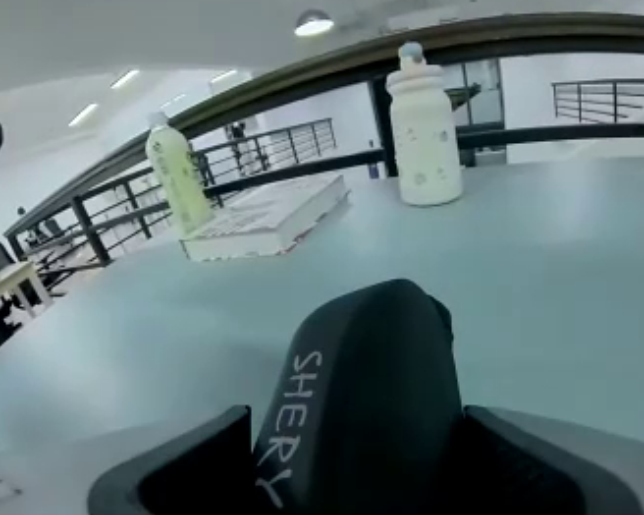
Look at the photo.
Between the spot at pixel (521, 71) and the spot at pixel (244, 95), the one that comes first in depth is the spot at pixel (244, 95).
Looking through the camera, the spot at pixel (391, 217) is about 38 cm away.
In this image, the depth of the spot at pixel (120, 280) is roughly 49 cm.
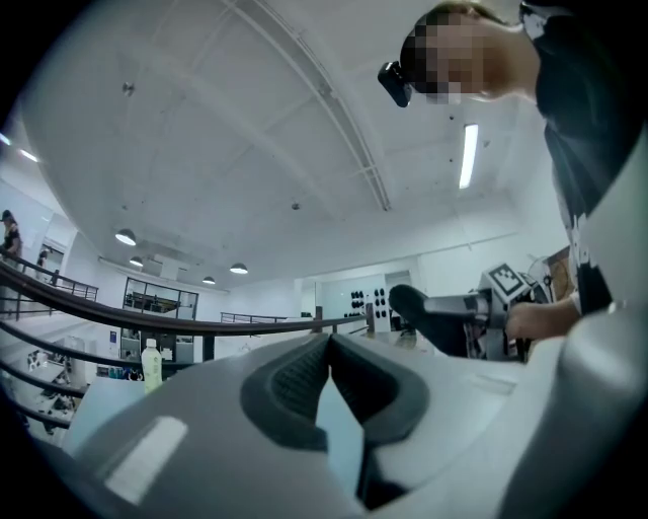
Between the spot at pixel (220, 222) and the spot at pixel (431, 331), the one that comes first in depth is the spot at pixel (431, 331).
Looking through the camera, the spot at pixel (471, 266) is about 256 cm away.
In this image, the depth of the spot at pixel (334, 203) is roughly 379 cm.
